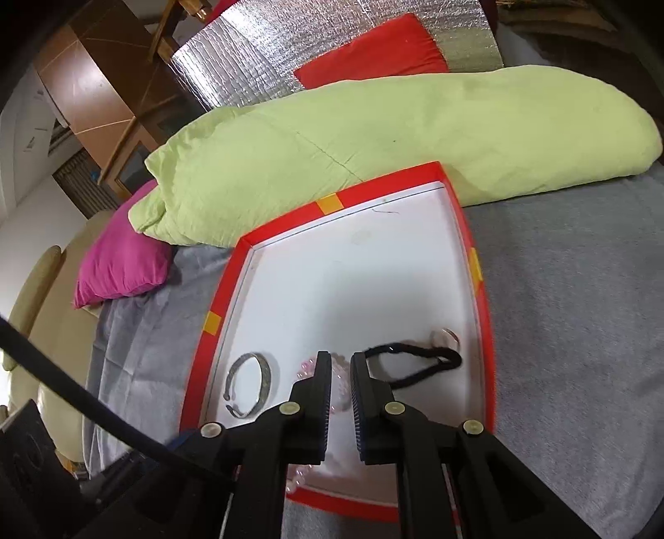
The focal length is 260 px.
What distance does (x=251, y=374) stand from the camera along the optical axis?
21.8 centimetres

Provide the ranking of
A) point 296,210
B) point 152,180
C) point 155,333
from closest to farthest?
point 296,210, point 155,333, point 152,180

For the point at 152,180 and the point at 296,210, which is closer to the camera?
the point at 296,210

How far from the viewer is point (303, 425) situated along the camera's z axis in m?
0.076

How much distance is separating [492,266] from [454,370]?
9.1cm

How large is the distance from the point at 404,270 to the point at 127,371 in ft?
1.892

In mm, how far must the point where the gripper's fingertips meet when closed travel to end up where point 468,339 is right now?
80

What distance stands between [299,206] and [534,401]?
0.284 meters

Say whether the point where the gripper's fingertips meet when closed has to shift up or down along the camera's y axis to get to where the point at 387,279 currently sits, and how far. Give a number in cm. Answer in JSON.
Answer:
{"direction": "up", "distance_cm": 4.7}

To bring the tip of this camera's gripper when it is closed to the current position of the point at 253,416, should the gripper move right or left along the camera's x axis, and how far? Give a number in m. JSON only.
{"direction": "left", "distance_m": 0.072}

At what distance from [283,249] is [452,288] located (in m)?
0.201

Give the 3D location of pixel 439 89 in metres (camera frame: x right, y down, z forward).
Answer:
(0.103, -0.203, 0.180)

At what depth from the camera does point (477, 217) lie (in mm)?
204

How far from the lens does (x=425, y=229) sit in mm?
202

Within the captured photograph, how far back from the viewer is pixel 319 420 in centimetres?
7.6

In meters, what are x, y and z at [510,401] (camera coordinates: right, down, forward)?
(0.101, 0.064, 0.114)

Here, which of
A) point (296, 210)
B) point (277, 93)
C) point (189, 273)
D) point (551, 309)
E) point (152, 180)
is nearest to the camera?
point (551, 309)

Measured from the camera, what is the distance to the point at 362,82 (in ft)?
0.763

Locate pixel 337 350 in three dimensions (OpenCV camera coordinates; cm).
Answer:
(0.1, 4.2, 18.5)

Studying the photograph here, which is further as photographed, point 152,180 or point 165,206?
point 152,180

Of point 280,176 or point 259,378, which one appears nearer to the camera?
point 259,378

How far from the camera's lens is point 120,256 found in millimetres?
424

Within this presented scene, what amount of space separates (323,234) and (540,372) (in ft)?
0.780

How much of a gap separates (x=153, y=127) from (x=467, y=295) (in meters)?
0.971

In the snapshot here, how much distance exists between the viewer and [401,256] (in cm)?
20.1

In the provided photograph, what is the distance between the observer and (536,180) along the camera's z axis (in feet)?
0.545

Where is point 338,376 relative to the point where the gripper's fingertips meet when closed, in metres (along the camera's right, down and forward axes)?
(0.000, 0.021, 0.041)
